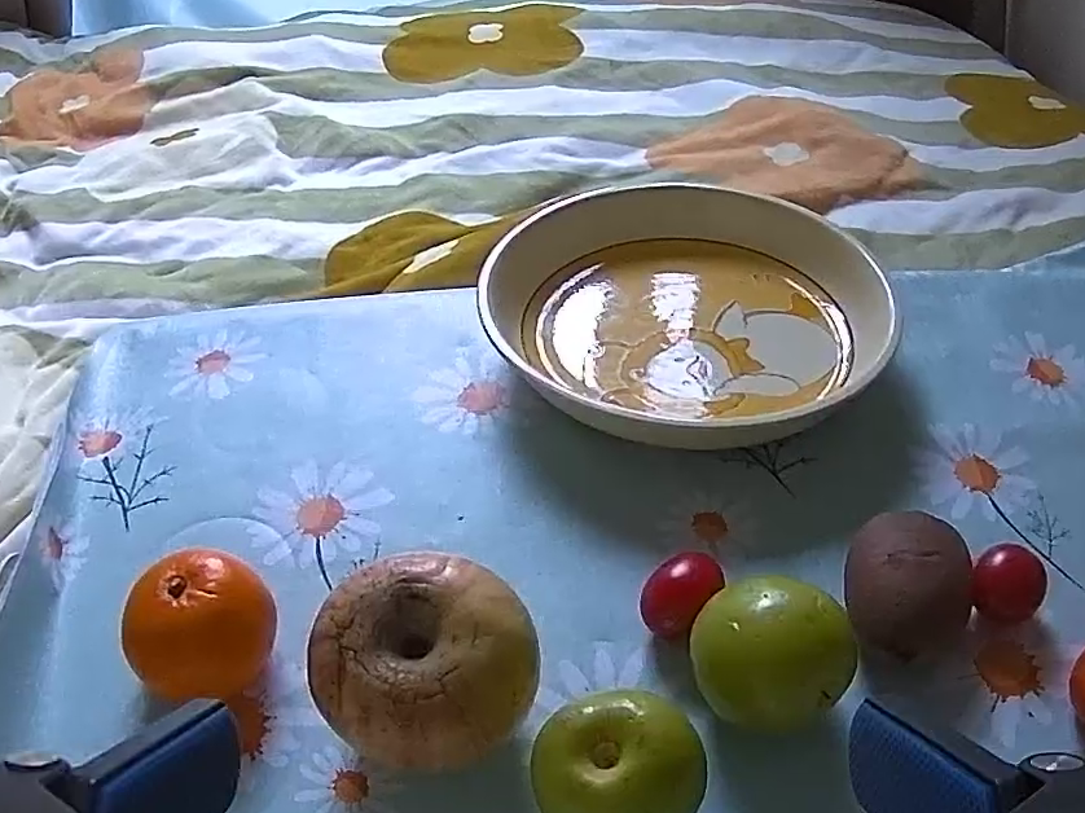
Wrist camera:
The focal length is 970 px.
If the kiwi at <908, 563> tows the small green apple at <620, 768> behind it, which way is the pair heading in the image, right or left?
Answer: right
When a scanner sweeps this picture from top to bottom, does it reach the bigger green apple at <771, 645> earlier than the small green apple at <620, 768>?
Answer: yes
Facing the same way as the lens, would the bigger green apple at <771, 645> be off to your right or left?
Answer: right
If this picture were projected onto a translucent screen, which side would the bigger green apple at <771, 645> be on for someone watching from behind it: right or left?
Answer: left
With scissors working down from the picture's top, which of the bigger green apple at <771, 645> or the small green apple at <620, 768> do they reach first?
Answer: the bigger green apple
